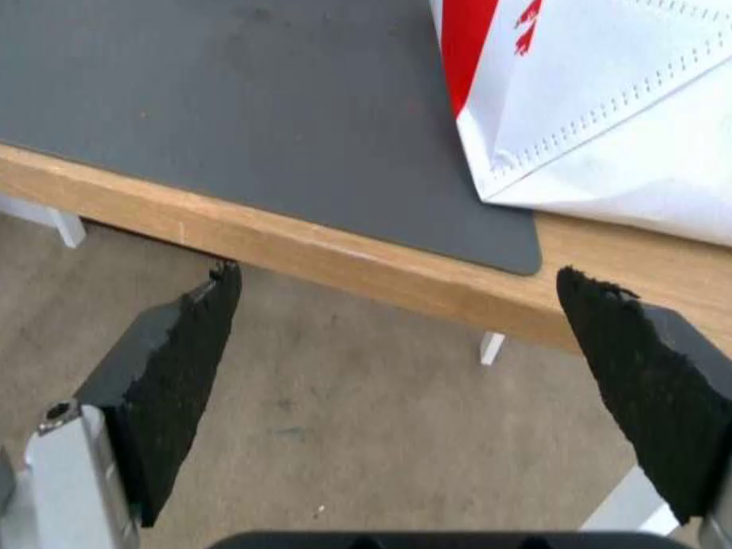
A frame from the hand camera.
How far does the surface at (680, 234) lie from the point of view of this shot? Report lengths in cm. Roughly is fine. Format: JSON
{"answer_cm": 22}

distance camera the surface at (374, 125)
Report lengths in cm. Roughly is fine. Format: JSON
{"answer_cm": 27}

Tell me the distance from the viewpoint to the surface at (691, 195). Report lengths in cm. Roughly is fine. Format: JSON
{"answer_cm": 20}

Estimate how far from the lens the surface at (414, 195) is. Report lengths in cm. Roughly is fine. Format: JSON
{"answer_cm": 23}

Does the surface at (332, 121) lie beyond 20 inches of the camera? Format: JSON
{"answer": false}

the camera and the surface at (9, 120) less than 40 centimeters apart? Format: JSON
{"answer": true}

